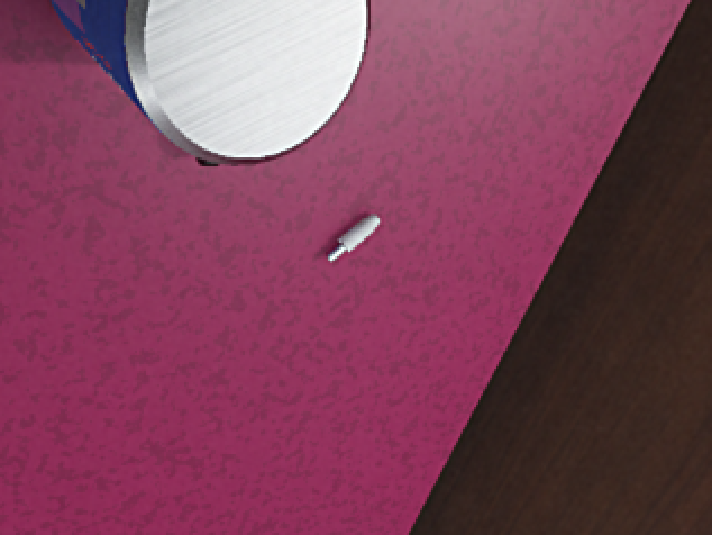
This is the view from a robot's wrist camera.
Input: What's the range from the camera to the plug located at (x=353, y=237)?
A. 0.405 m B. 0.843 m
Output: A. 0.405 m
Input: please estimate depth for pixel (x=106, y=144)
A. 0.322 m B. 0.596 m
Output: A. 0.322 m
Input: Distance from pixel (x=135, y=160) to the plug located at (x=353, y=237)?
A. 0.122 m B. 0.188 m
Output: A. 0.122 m
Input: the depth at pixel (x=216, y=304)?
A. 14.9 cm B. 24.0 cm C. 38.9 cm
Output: C. 38.9 cm
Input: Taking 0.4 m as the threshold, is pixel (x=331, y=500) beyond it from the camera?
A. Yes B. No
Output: A. Yes
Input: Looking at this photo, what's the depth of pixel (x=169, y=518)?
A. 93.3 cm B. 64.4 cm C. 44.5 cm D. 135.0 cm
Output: C. 44.5 cm
